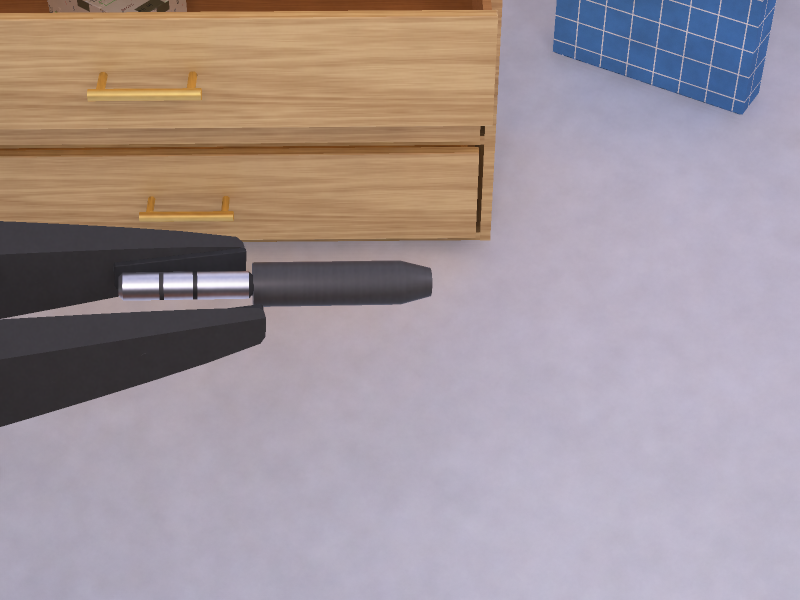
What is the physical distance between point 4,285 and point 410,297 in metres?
0.091

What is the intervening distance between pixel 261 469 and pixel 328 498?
0.076 m

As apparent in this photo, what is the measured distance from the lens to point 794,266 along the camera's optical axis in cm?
178.8

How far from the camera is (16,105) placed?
148.1cm

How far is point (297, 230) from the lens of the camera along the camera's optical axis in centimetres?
179.1

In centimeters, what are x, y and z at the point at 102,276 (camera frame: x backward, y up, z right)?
(-36.3, 0.5, -6.7)

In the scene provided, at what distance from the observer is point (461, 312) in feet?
5.687

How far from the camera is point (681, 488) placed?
155.4 centimetres

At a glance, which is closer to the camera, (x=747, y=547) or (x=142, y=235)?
(x=142, y=235)

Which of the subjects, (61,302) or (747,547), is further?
(747,547)

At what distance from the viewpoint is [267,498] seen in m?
1.545

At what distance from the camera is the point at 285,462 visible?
1.578 meters

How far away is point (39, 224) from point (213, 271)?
0.132 ft

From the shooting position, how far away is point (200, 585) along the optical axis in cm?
147.0

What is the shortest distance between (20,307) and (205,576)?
45.14 inches

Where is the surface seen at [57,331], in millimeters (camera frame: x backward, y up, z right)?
(-336, -7, -72)

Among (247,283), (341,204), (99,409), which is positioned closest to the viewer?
(247,283)

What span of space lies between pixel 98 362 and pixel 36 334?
0.014 meters

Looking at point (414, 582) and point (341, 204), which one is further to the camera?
point (341, 204)

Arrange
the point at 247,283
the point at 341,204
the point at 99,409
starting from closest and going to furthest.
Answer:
the point at 247,283 → the point at 99,409 → the point at 341,204

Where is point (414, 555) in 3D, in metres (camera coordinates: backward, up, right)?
(-1.495, -0.238, 0.014)

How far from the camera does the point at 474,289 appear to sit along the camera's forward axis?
1760 mm

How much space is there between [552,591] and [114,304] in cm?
58.9
